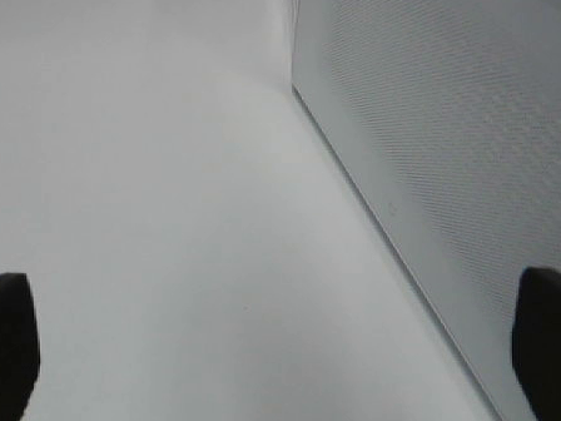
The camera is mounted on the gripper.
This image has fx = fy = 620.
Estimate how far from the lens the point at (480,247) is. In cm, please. 33.1 centimetres
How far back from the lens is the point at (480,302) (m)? 0.347 metres
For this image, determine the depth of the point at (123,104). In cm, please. 50.1 centimetres
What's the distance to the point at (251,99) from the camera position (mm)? 511 millimetres
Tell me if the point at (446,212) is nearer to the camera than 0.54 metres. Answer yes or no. yes
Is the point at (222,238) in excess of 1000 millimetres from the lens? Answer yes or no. no
